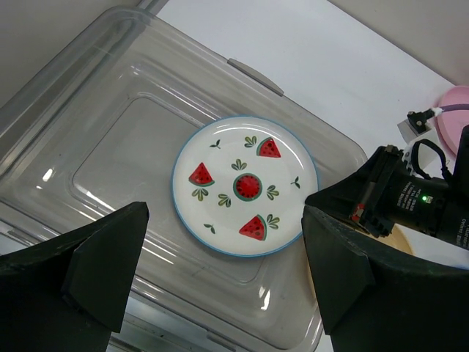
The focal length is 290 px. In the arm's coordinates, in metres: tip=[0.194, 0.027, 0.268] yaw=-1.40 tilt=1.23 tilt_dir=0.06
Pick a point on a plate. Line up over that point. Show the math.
Plate: pixel (245, 185)
Where the gripper would land: (173, 252)
Offset right in the picture ~ 0.092 m
Offset up in the picture ~ 0.094 m
Picture right, in the arm's axes = (cos(yaw), sin(yaw)) = (cos(-1.40), sin(-1.40)) = (0.170, -0.985)
Picture up, in the arm's axes = (-sin(yaw), cos(yaw)) = (0.985, 0.170)
Move = offset right * picture right + offset up * picture up = 0.092 * (0.170, -0.985) + 0.094 * (0.985, 0.170) = (0.108, -0.075) m
New position = tip + move = (0.194, 0.027) + (0.108, -0.075) = (0.302, -0.048) m
Distance to move = sqrt(0.108**2 + (-0.075)**2) = 0.131 m
Already lined up (within 0.02 m)? 0.131 >= 0.02, so no
